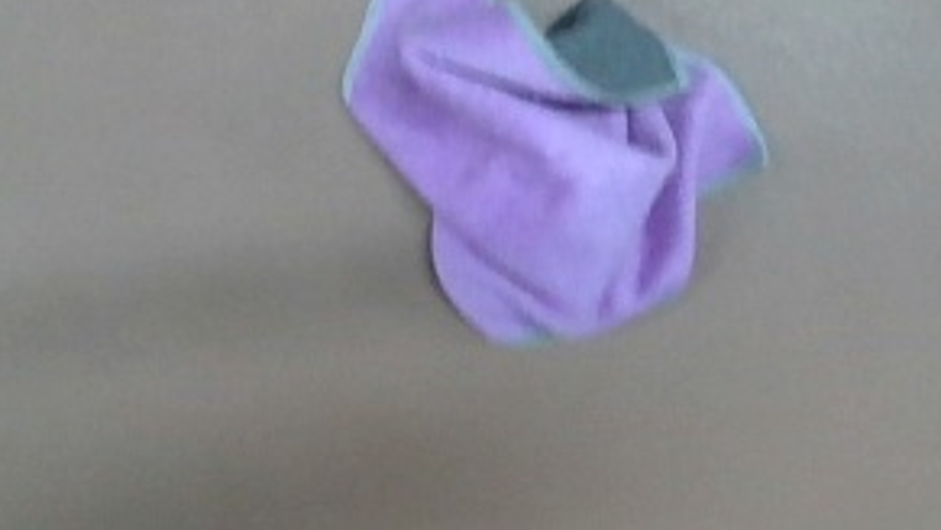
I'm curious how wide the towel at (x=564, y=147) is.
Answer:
165 mm
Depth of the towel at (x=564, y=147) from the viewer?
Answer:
473 mm
